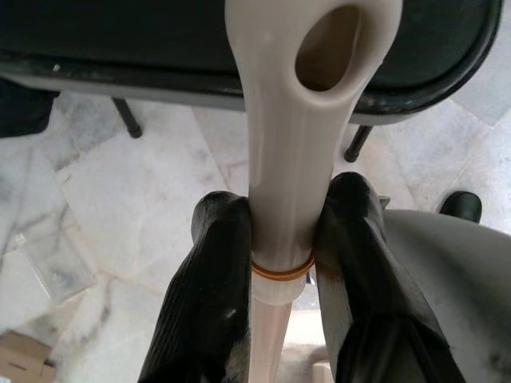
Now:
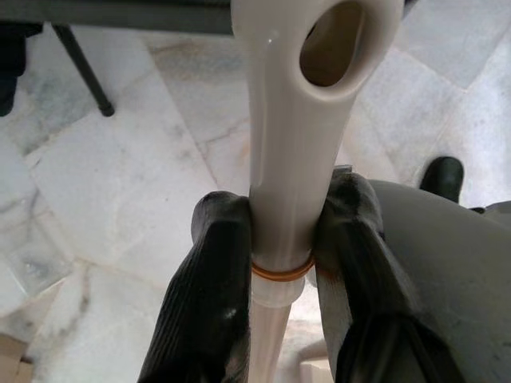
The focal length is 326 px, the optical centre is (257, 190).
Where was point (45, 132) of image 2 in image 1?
[77, 150]
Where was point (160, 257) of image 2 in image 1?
hidden
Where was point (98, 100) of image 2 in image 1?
[127, 124]
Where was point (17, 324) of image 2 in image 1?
[43, 328]
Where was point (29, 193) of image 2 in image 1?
[59, 207]
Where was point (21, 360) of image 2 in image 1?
[44, 363]
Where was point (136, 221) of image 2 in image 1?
[158, 239]
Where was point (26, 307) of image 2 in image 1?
[51, 313]
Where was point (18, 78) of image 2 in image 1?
[54, 99]
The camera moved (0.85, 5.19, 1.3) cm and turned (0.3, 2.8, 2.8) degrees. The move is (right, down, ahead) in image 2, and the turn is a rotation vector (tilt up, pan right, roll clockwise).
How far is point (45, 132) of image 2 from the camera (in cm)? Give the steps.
Same point in image 1: (77, 150)
Lens distortion: small
Corrected for the turn = (77, 150) rotated by (-0.3, -2.8, -2.8) degrees = (54, 160)
Parallax in y = 160 - 132 = 28 px
Pixels from centre = 160 - 190 = -30 px
Depth = (focal length × move down - pixels from centre × move ahead) / parallax = (326 × 5.19 - (-30) × 1.3) / 28 = (1691.94 - (-39)) / 28 = 1730.94 / 28 = 61.8 cm
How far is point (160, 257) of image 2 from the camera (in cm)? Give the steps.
Same point in image 1: hidden, so can't triangulate
Depth ≈ 63.9 cm
